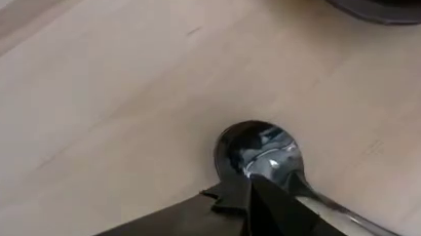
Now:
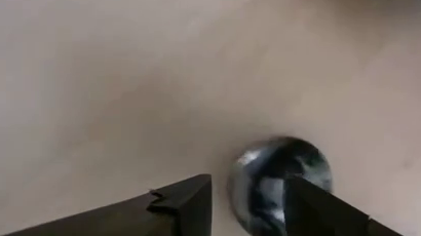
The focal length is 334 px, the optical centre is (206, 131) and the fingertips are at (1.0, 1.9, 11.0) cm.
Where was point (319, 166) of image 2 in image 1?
[291, 146]
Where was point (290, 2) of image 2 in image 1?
[267, 26]
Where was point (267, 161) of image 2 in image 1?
[242, 137]
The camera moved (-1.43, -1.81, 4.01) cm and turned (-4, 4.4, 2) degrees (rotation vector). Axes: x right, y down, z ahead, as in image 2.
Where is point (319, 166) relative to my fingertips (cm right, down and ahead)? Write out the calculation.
Match in image 1: (291, 146)
Lens distortion: small
Without the rotation = (291, 146) rotated by (4, -4.4, -2) degrees = (264, 120)
Parallax in x = 264 - 319 = -55 px
Pixels from centre = 264 - 206 = 58 px
Depth = (focal length × move right - pixels from centre × move ahead) / parallax = (334 × (-1.43) - 58 × 4.01) / (-55) = (-477.62 - 232.58) / (-55) = -710.2 / (-55) = 12.9 cm
Right of the camera = (x - centre x) × depth / focal length = (319 - 206) × 12.9 / 334 = 4.4 cm
Down from the camera = (y - centre y) × depth / focal length = (166 - 131) × 12.9 / 334 = 1.4 cm
From the fingertips = (right, down, depth) - fingertips = (4.4, 1.4, 12.9) - (1.0, 1.9, 11.0) = (3.4, -0.5, 1.9) cm
Between the fingers? no
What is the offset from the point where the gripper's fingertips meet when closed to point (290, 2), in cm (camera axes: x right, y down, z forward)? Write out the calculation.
Match in image 1: (267, 26)
Lens distortion: small
Without the rotation = (267, 26) rotated by (4, -4.4, -2) degrees = (238, -1)
Parallax in x = 238 - 290 = -52 px
Pixels from centre = 238 - 206 = 32 px
Depth = (focal length × move right - pixels from centre × move ahead) / parallax = (334 × (-1.43) - 32 × 4.01) / (-52) = (-477.62 - 128.32) / (-52) = -605.94 / (-52) = 11.7 cm
Right of the camera = (x - centre x) × depth / focal length = (290 - 206) × 11.7 / 334 = 2.9 cm
Down from the camera = (y - centre y) × depth / focal length = (2 - 131) × 11.7 / 334 = -4.5 cm
From the fingertips = (right, down, depth) - fingertips = (2.9, -4.5, 11.7) - (1.0, 1.9, 11.0) = (1.9, -6.4, 0.7) cm
Between the fingers? no
